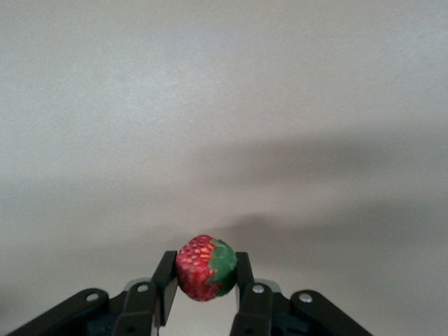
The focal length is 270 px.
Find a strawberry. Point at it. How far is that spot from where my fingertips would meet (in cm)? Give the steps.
Where the fingertips would meet: at (207, 267), depth ~ 16.4 cm
Strawberry: at (204, 267), depth ~ 13.3 cm
Ahead = object depth - fingertip depth = 13.3 - 16.4 = -3.1 cm
Right of the fingertips ~ 0.1 cm
Down from the fingertips ~ -1.1 cm
Total distance = sqrt(ahead**2 + right**2 + down**2) = sqrt((-3.1)**2 + 0.1**2 + (-1.1)**2) = 3.3 cm
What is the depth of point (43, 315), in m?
0.097
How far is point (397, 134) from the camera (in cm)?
18.7
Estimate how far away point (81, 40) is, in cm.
19.2
